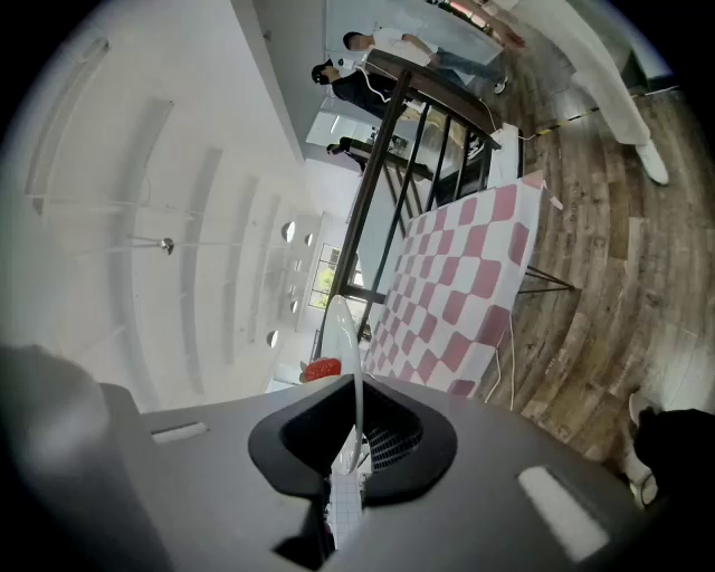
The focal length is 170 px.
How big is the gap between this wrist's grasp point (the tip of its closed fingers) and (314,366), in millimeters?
45

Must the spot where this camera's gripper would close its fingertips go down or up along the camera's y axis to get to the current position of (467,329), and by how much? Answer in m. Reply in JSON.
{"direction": "down", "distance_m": 0.038}

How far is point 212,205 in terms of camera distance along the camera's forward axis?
2426mm

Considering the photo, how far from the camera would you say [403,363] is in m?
0.552

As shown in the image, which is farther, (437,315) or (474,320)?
(437,315)

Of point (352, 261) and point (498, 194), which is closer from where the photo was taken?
point (498, 194)

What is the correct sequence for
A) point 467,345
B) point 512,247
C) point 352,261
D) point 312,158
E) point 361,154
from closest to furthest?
point 512,247 < point 467,345 < point 352,261 < point 361,154 < point 312,158

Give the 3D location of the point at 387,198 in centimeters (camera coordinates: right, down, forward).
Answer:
(41.1, -130.2, 224.9)

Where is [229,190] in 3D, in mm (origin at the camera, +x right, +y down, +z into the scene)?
(-2659, -2030, 2702)

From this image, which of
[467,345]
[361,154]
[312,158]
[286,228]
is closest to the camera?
[467,345]

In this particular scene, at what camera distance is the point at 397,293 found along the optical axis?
769 millimetres

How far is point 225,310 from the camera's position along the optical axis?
3.669m

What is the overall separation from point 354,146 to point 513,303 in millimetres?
2618

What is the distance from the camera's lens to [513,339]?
0.940 feet

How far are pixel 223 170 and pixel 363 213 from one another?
350.8 cm

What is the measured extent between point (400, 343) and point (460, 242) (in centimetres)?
41.0

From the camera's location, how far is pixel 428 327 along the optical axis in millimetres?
482

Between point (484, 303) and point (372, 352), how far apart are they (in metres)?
0.662

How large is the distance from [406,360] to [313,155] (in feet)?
12.456

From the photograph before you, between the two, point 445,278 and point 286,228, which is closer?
point 445,278

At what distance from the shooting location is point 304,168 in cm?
288.1

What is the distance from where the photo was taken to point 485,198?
0.346 m

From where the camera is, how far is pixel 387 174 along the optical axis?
7.094ft

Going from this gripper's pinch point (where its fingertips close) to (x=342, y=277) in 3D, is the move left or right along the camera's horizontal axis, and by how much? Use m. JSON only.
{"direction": "left", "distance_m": 0.080}

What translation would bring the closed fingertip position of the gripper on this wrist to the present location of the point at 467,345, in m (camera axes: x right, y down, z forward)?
(0.245, 0.072, 0.217)

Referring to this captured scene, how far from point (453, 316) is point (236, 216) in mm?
4488

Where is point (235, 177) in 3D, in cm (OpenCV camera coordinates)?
(-258.4, -234.3, 269.9)
